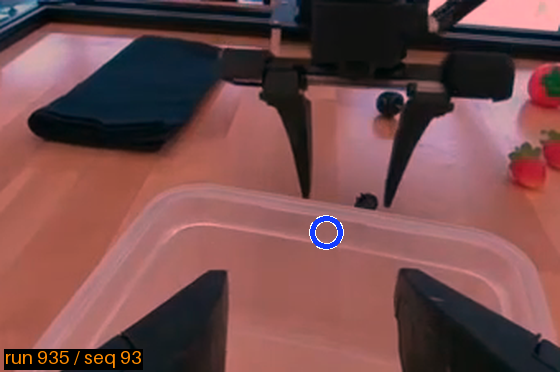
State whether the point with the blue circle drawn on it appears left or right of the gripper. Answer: Right
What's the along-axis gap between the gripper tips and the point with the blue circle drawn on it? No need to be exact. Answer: About 127 mm
